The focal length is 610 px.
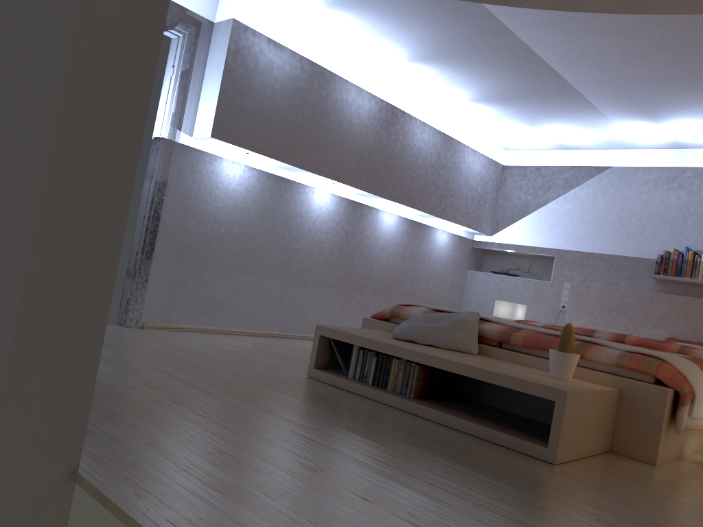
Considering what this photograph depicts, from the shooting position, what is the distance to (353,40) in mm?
4609

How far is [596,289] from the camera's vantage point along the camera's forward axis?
601 centimetres

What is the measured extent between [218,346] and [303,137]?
69.5 inches

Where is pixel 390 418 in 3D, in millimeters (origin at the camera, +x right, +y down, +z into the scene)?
(181, 712, 2786)

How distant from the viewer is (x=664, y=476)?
2.64m

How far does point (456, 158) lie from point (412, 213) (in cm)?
74

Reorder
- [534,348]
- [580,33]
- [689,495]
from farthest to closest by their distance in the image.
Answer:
[580,33], [534,348], [689,495]

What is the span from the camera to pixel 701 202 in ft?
18.3

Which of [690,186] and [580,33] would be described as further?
[690,186]

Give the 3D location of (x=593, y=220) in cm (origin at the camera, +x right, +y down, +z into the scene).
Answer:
(248, -44, 623)

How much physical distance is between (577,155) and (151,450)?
5.79 meters

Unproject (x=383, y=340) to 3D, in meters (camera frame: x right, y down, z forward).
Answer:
(0.17, 0.41, 3.28)

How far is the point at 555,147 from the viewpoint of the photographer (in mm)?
6507

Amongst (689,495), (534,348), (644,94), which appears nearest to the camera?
(689,495)

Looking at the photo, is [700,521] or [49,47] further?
[700,521]

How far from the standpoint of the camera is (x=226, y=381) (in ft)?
9.70

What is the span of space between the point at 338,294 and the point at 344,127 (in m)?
1.49

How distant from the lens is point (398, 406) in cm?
304

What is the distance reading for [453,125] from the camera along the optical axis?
6.19 meters

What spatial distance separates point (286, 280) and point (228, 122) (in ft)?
4.74

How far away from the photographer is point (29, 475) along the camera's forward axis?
57.1 inches

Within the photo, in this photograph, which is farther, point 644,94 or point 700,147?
point 700,147

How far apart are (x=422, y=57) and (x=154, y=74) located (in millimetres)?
3500
